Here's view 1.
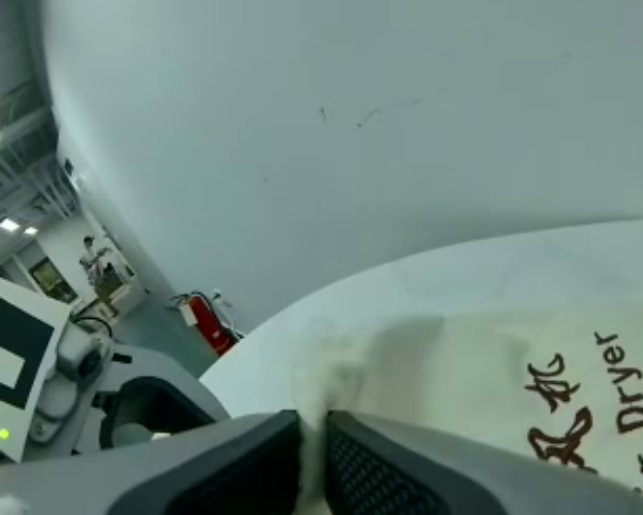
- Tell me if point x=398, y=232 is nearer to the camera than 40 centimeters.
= No.
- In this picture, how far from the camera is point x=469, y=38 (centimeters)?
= 27.0
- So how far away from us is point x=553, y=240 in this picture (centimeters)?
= 29.6
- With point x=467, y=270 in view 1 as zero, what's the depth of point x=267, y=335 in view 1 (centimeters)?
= 9.6
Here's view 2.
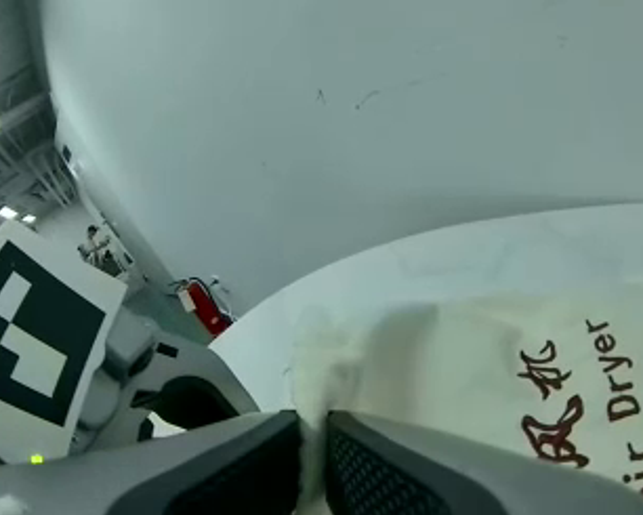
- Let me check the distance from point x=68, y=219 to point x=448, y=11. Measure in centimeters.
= 524.9
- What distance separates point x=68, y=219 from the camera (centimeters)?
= 388.3
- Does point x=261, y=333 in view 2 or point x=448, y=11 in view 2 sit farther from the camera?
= point x=261, y=333 in view 2
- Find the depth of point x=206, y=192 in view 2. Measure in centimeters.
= 95.9
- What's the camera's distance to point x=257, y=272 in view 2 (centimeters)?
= 108.6
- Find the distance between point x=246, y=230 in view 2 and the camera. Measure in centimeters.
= 92.4
